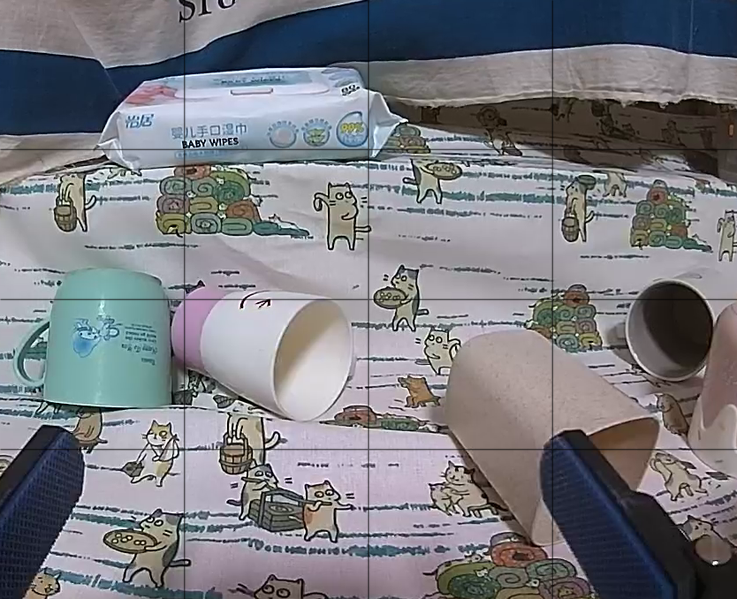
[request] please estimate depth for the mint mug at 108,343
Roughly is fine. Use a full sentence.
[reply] Looking through the camera, the mint mug at 108,343 is about 12 inches away.
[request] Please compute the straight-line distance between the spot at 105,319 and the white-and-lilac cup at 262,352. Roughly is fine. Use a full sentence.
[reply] The spot at 105,319 and the white-and-lilac cup at 262,352 sit about 4 inches from each other.
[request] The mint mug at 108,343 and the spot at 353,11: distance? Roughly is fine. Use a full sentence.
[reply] The spot at 353,11 lies at a distance from the mint mug at 108,343 of about 13 inches.
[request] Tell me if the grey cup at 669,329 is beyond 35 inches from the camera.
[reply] nope
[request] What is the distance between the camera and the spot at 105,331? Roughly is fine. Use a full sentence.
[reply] The distance from the camera to the spot at 105,331 is 12 inches.
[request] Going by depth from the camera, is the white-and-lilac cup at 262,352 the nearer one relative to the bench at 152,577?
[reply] nope
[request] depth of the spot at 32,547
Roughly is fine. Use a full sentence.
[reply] The picture puts the spot at 32,547 at a depth of 3 inches.
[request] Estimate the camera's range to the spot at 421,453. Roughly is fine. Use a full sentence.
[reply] Measured from the camera, the spot at 421,453 is 11 inches away.
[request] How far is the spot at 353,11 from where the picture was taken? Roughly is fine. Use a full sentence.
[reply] The distance between the camera and the spot at 353,11 comes out to 16 inches.
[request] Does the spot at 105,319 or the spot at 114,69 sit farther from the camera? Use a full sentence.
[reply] When the spot at 105,319 and the spot at 114,69 are compared by camera distance, the farther is the spot at 114,69.
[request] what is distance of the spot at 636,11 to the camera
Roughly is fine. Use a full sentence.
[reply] By my estimate, the spot at 636,11 is 14 inches from the camera.
